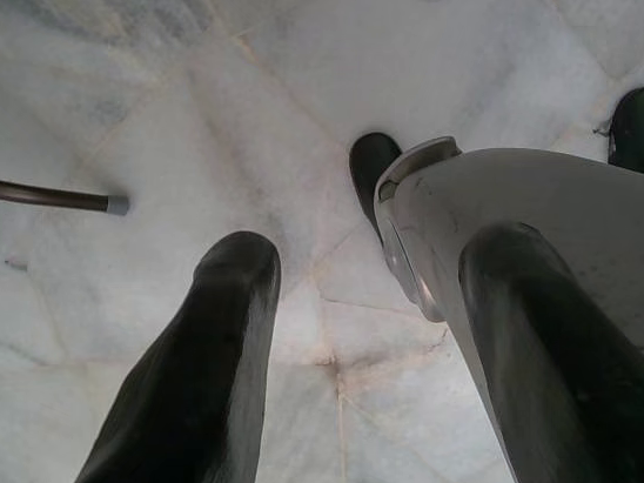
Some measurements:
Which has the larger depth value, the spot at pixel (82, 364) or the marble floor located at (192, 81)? spot at pixel (82, 364)
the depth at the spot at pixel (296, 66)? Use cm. 55.7
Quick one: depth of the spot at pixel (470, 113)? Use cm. 56.0
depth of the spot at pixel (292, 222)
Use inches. 23.8
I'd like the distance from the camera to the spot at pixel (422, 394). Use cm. 65.0
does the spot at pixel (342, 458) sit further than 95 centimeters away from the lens nope
